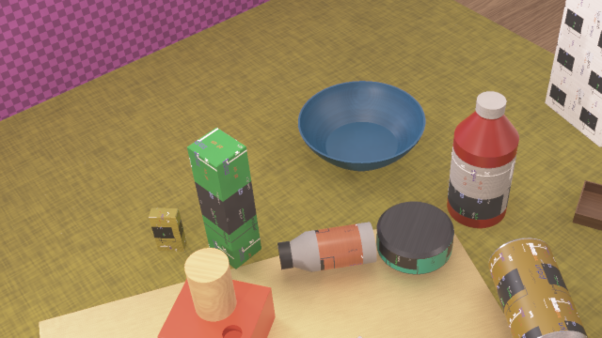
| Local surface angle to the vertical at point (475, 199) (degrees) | 0° |
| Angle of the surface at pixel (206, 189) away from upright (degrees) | 0° |
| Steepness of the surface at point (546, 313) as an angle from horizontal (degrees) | 10° |
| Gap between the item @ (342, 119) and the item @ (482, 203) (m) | 0.06 m |
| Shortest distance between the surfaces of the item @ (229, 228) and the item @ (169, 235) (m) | 0.03 m |
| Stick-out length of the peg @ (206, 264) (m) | 0.06 m |
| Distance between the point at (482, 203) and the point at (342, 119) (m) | 0.25 m |
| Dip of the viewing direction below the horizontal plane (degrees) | 44° |
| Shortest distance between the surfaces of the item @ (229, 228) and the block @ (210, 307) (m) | 0.05 m |
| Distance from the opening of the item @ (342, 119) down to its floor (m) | 0.04 m |
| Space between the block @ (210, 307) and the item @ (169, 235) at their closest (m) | 0.07 m |
